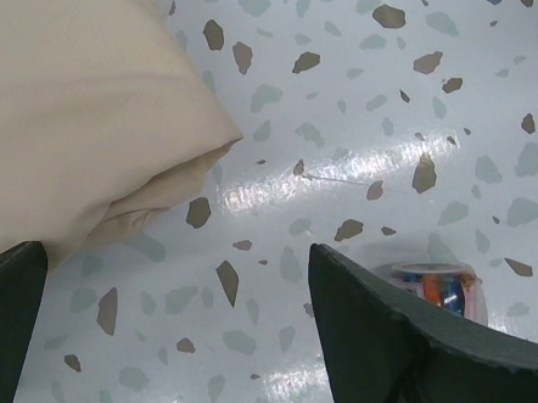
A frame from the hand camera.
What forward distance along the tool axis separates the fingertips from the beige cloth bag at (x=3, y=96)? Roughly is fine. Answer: 4 centimeters.
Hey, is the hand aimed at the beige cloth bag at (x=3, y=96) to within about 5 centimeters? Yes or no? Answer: No.
